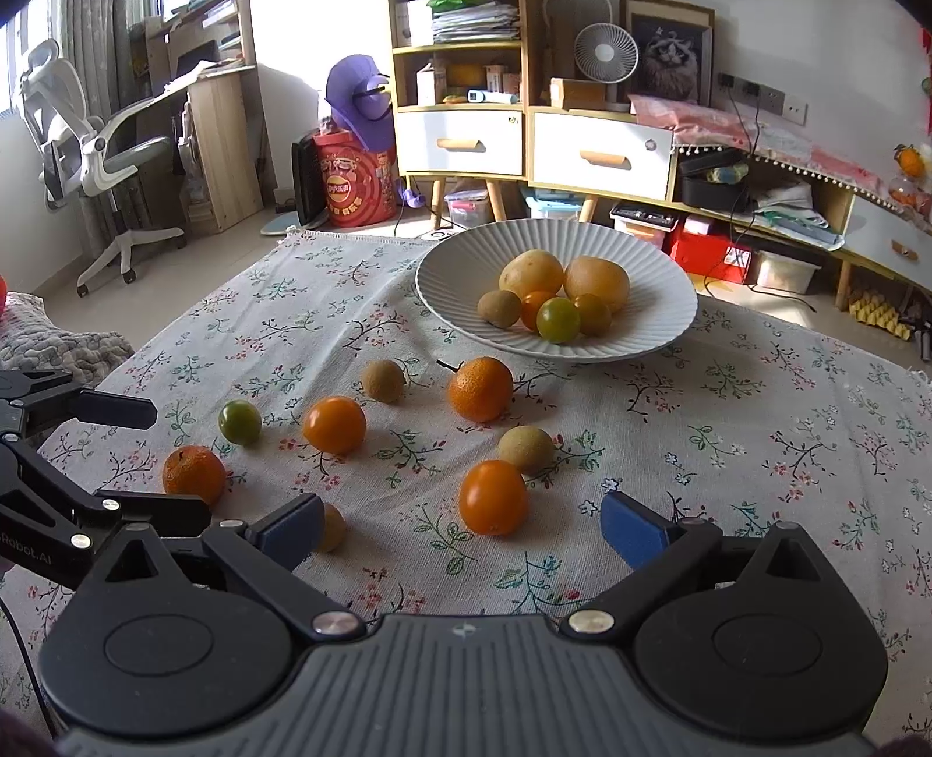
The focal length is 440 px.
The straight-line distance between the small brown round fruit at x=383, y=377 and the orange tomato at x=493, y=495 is 108 mm.
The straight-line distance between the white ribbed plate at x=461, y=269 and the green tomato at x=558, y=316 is 112 mm.
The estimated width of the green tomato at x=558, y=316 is 27 mm.
